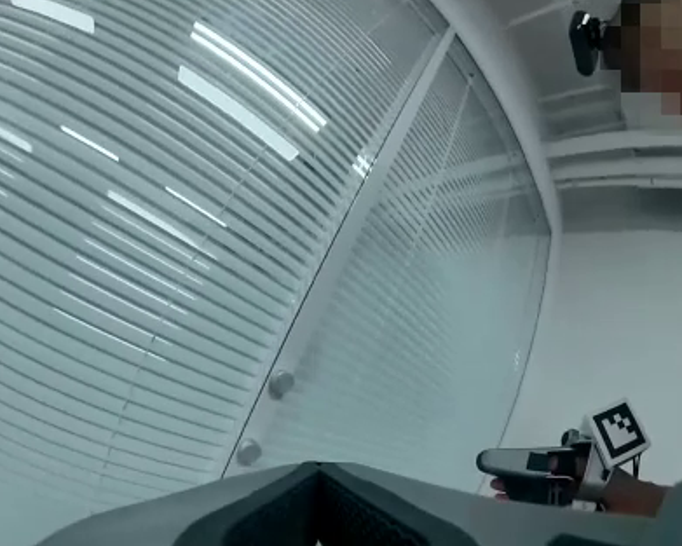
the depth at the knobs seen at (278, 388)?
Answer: roughly 35.0 centimetres
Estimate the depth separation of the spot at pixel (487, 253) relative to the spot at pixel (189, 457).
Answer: roughly 55.6 centimetres
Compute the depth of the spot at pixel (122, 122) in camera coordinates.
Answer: roughly 25.7 centimetres
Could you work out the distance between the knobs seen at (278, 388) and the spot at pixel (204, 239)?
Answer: roughly 23.1 centimetres
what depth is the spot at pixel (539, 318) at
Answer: roughly 122.7 centimetres
